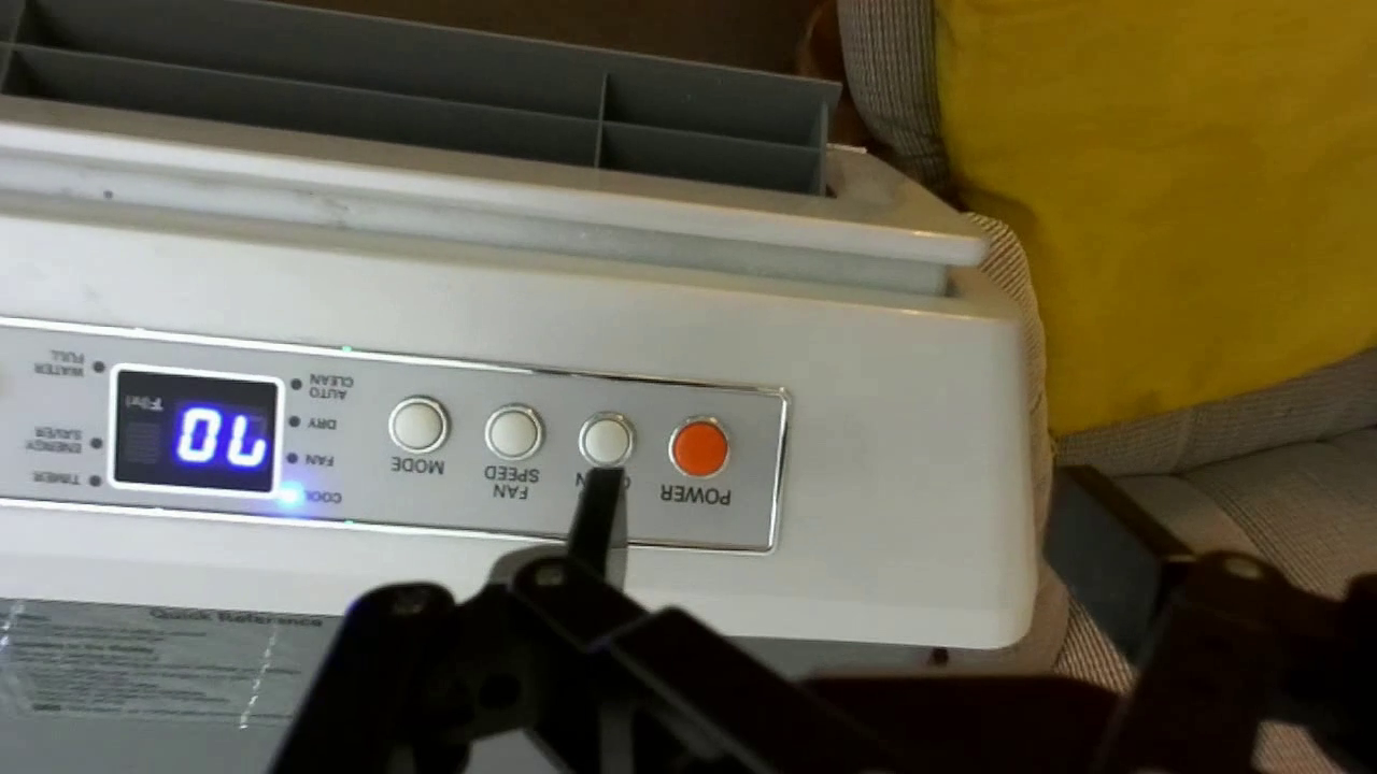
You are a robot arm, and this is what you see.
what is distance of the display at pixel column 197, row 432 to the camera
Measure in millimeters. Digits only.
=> 211
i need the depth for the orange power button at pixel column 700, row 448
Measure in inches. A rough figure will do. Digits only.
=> 9
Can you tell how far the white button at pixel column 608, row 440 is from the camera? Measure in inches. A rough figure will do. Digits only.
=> 9
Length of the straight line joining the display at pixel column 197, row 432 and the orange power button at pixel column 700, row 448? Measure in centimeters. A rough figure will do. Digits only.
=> 14
